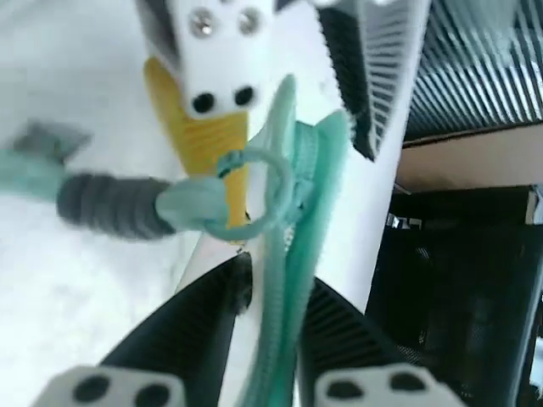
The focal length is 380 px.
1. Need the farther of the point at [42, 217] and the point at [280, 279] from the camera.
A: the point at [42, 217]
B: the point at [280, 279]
A
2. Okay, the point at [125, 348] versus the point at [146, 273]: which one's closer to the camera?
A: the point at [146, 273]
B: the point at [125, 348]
B
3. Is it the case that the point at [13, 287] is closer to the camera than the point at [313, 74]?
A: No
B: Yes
B
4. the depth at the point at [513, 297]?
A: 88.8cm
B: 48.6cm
B
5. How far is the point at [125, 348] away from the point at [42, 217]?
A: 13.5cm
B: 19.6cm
B
